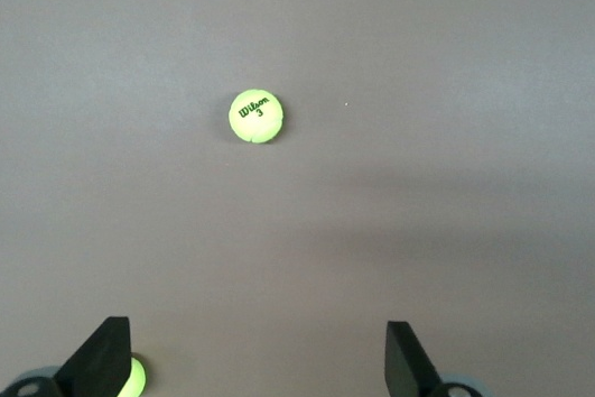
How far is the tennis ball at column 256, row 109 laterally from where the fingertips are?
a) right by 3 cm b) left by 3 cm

b) left by 3 cm

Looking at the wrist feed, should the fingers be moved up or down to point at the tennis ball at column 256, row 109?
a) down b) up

b) up

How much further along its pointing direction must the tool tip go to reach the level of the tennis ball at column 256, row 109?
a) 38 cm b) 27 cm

a) 38 cm

